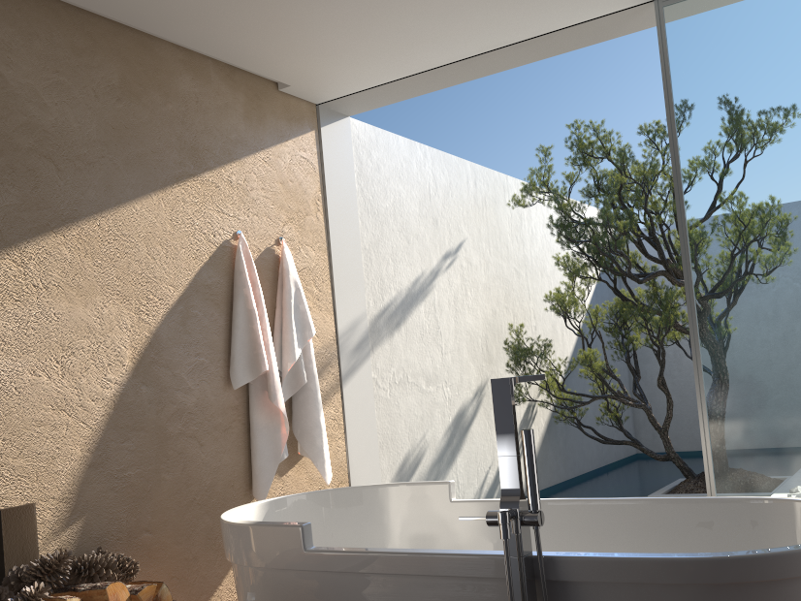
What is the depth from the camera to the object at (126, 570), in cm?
378.2
